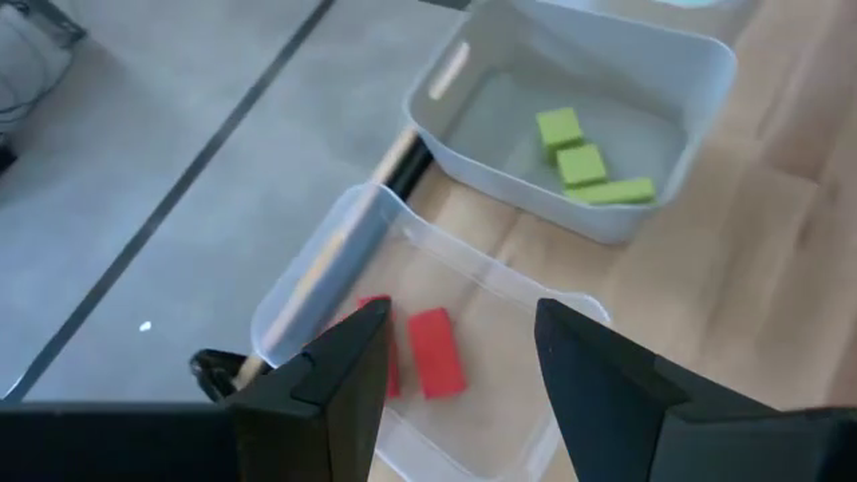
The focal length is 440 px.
### how long is the thing, the red block seen at (430, 327)
Use centimeters. Leave out the unit.
6.0

### how wide the red block seen at (430, 327) is? Use centimeters. Leave out the unit.
3.0

### Work out how far the red block seen at (430, 327) is from the camera's viewpoint. Use centimeters. Leave out the unit.
32.0

